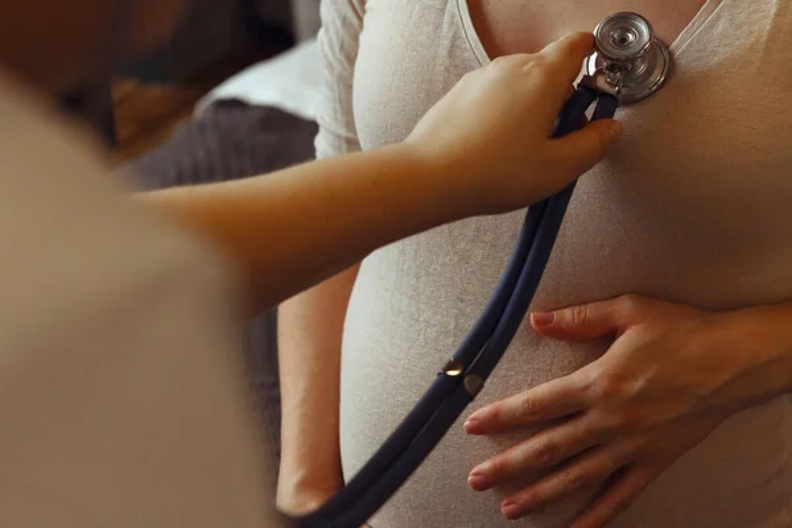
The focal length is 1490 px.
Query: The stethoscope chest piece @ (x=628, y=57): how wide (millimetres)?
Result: 52mm wide.
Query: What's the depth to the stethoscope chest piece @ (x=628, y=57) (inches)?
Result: It's 39.3in away.
